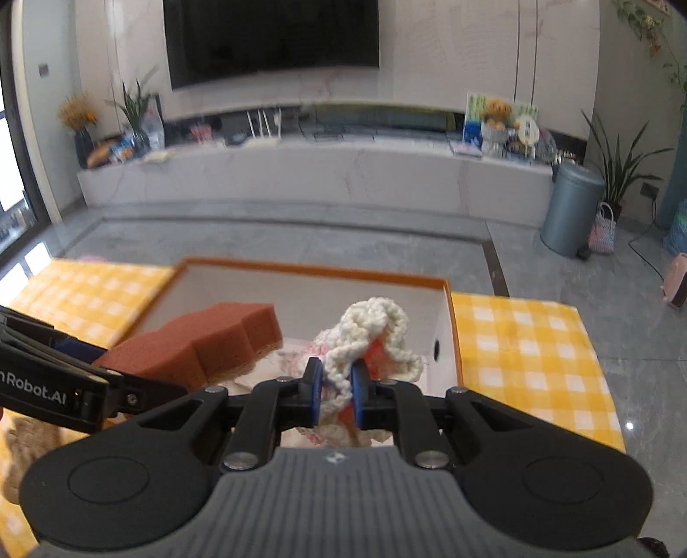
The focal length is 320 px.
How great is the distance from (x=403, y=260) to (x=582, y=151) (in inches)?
50.63

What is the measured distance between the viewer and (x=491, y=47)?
117.6 centimetres

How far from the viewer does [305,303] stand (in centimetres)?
34.5

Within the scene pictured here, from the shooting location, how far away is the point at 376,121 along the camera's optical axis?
158.5 centimetres

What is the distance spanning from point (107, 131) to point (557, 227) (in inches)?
116.95

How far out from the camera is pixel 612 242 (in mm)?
1233

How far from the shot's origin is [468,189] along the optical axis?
1.435 metres

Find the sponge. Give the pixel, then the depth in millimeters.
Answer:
[200,340], 165 millimeters

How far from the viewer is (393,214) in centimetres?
153.9

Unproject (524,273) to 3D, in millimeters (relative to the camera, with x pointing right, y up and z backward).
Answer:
(730, 27, -1172)

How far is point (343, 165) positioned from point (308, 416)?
1530mm

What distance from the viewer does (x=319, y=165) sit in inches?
59.91

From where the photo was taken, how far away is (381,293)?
0.322 metres

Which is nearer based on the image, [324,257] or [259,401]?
[259,401]

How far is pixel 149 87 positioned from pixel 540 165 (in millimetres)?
2379

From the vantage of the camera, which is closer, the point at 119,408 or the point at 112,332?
the point at 119,408

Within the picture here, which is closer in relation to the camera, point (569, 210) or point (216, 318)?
point (216, 318)

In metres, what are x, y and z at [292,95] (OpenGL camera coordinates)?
(-0.274, 1.002, -1.553)
